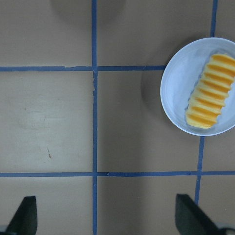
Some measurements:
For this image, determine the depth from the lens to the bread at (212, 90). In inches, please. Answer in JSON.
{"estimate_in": 17.5}
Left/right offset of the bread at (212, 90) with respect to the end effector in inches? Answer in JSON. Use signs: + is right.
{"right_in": 9.2}
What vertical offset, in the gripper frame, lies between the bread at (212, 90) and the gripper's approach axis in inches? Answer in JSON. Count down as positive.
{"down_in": -3.2}
